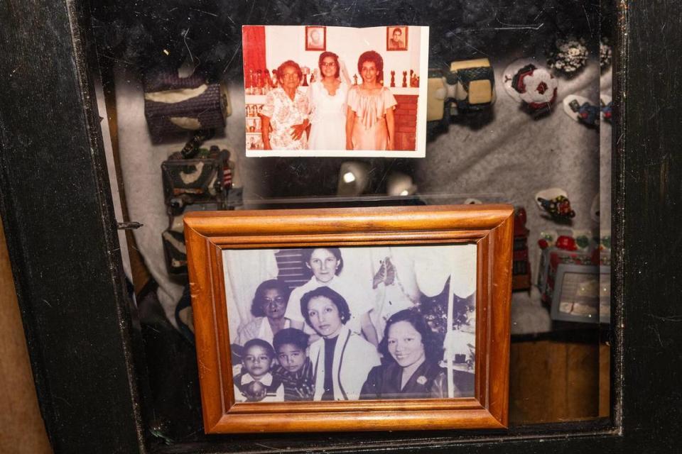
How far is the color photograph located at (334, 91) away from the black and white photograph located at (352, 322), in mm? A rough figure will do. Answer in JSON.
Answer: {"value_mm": 162}
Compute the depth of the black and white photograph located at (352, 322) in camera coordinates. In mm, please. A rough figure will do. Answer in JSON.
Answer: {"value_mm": 481}
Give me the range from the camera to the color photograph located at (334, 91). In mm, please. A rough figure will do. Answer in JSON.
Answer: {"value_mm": 467}
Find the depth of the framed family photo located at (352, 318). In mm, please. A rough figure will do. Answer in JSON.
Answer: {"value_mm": 481}
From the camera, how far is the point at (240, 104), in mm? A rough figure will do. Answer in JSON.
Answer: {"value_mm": 472}
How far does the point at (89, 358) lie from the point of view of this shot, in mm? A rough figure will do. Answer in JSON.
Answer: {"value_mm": 475}
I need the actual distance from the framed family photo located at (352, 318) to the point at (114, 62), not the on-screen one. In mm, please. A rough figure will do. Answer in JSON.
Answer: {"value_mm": 242}
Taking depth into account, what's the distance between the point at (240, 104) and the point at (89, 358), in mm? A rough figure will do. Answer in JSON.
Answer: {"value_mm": 206}
